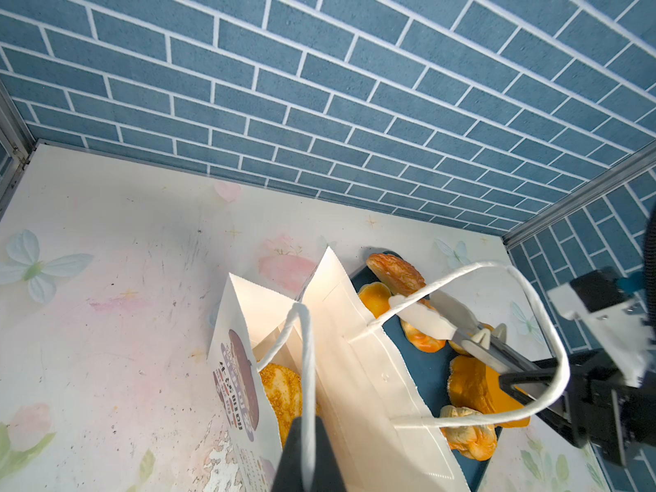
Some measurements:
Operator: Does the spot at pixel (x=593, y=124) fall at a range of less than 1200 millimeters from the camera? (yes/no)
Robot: yes
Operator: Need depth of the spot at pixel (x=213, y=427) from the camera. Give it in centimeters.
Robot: The depth is 35.4 centimeters.
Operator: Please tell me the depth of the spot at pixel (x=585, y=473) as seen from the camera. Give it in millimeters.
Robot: I'd say 589 millimeters.
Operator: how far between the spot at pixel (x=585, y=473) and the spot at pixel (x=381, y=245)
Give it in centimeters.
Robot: Approximately 60.9 centimeters.
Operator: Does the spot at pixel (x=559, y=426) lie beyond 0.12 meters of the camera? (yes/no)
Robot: yes
